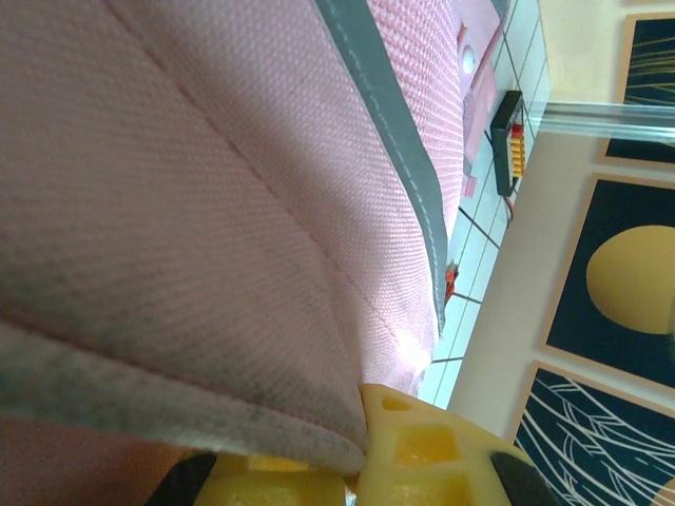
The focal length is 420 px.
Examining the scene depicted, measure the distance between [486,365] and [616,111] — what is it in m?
0.50

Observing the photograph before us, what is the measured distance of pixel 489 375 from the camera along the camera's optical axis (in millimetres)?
757

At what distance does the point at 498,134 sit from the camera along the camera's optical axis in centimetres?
52.4

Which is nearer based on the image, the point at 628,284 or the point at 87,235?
the point at 87,235

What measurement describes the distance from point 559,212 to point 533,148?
0.14 metres

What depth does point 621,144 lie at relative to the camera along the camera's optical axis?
2.381 feet

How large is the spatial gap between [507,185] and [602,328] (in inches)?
12.30

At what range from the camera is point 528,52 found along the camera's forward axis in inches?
22.40

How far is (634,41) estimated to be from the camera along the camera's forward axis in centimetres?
55.9

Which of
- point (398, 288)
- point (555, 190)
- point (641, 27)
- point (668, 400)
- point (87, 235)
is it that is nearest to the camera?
point (87, 235)

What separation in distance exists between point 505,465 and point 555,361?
0.76 metres

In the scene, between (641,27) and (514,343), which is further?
(514,343)

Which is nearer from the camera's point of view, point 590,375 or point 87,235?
point 87,235

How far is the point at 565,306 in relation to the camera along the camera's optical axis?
723 millimetres

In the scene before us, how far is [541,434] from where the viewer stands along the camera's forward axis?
0.70 meters

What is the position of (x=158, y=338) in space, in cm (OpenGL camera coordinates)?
(-1.9, -0.9, -4.4)

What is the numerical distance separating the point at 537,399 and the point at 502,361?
0.269 feet

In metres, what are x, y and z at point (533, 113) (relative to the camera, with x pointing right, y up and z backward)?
(0.320, 0.230, -0.670)

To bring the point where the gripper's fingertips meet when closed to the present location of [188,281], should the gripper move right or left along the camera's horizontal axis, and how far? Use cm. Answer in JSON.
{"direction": "left", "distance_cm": 1.9}

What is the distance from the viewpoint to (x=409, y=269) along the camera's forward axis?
11.6 centimetres

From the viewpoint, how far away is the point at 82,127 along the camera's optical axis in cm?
4.3

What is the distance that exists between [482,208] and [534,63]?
0.23 m

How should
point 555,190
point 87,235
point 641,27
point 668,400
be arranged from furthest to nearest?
point 555,190
point 668,400
point 641,27
point 87,235

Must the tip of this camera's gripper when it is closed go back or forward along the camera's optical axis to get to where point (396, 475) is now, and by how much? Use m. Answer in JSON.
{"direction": "back", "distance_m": 0.035}

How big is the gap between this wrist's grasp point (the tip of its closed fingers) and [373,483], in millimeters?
37

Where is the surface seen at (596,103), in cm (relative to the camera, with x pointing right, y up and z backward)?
(45.7, 26.6, -72.4)

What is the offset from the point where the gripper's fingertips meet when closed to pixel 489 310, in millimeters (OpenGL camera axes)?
(286, -68, -681)
